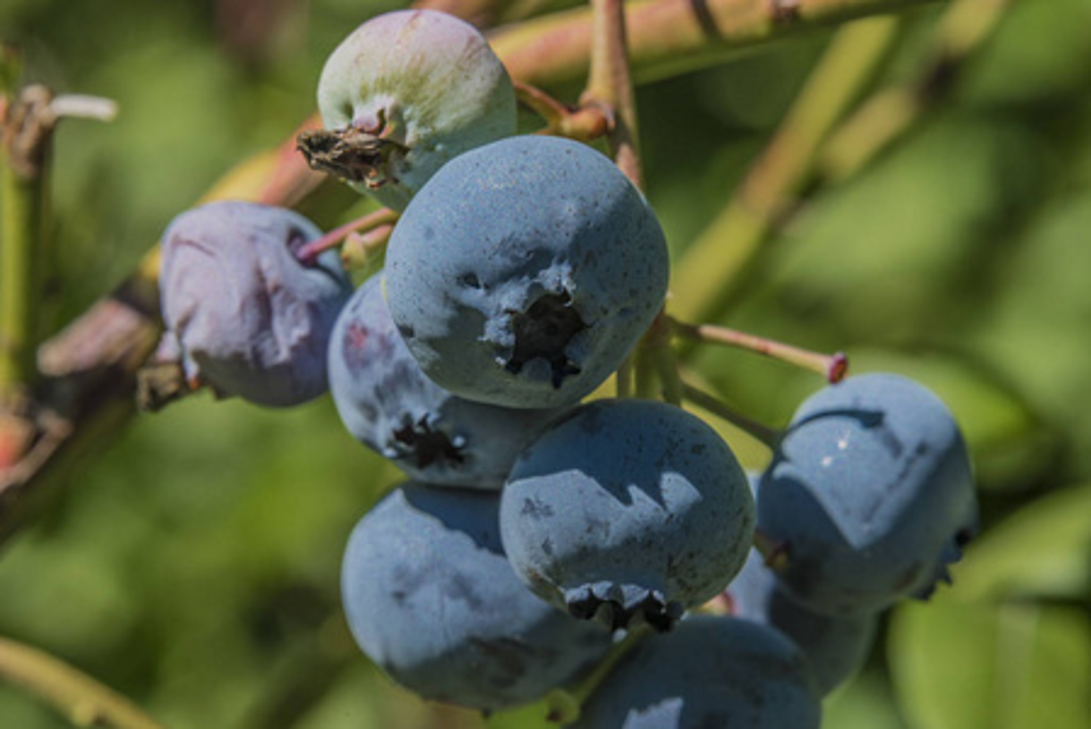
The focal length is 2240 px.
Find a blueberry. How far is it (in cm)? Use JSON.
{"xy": [526, 273], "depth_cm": 11.8}
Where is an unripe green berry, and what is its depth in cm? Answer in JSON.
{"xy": [406, 103], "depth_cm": 12.6}
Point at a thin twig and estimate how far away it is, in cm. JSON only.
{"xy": [766, 348], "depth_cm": 13.8}
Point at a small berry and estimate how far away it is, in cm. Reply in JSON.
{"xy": [249, 302], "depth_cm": 13.8}
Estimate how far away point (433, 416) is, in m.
0.131
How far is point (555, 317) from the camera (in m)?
0.120
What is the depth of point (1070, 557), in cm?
18.0
